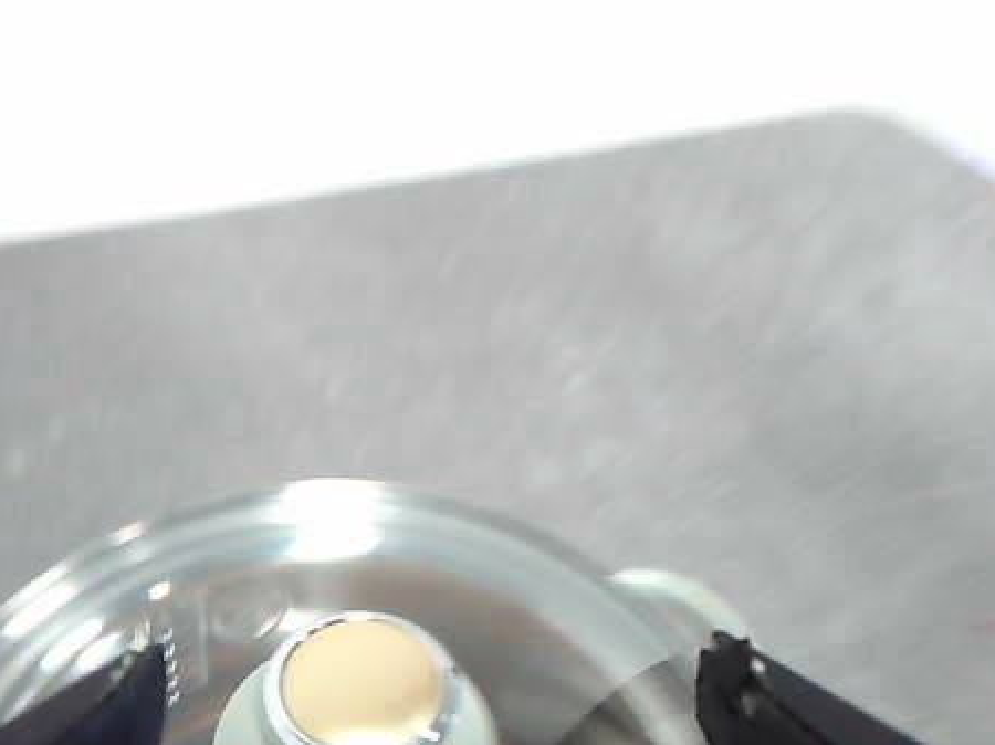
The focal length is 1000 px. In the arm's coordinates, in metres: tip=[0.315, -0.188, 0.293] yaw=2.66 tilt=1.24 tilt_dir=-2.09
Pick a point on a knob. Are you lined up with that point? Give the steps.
Knob: at (354, 735)
Where the gripper would land if it went straight down: below the picture
Error right in the picture ≈ -0.010 m
Error up in the picture ≈ 0.050 m
Picture right, in the arm's axes = (cos(yaw), sin(yaw)) = (cos(2.66), sin(2.66)) = (-0.886, 0.463)
Picture up, in the arm's axes = (-sin(yaw), cos(yaw)) = (-0.463, -0.886)
Move = error right × picture right + error up × picture up = -0.010 × (-0.886, 0.463) + 0.050 × (-0.463, -0.886) = (-0.014, -0.049) m
New position = tip + move = (0.315, -0.188) + (-0.014, -0.049) = (0.301, -0.237) m
Length of the move = √((-0.014)² + (-0.049)²) = 0.051 m
Lined up (within 0.02 m)? 0.051 ≥ 0.02, so no
